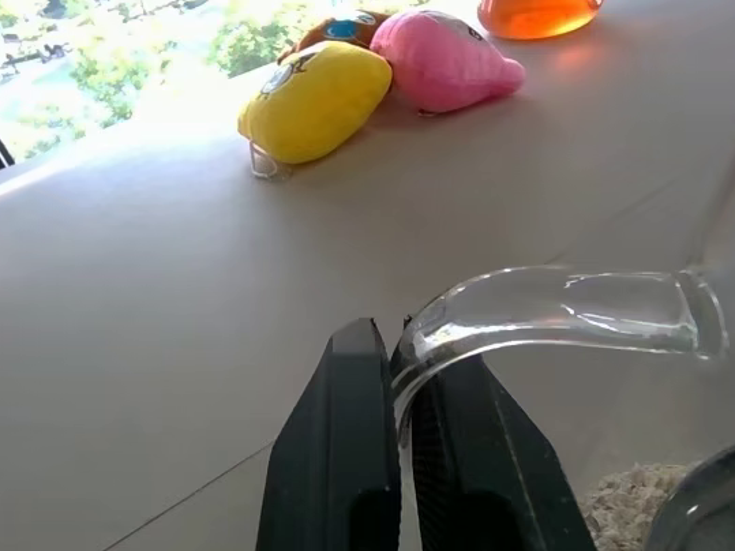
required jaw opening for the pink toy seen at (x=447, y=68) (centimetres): 8
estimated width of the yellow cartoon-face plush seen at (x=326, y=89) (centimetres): 8
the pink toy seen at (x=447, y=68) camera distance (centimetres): 34
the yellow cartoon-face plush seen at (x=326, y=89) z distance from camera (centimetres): 32
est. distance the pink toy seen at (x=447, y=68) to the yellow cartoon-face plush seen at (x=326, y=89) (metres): 0.08
